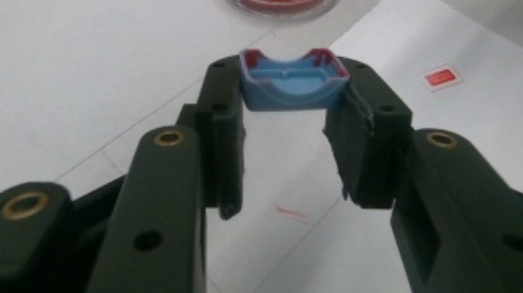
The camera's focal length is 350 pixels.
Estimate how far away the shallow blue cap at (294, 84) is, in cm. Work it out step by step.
Real size ≈ 1.2 cm
Edge pixels: (294, 59), (294, 109)
Size in pixels = 109 − 59 = 50 px
Depth = focal length × real size / size in pixels = 350 × 1.2 / 50 = 8.4 cm
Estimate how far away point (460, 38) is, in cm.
20.1
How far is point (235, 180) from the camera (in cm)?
8.0
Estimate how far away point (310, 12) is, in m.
0.214
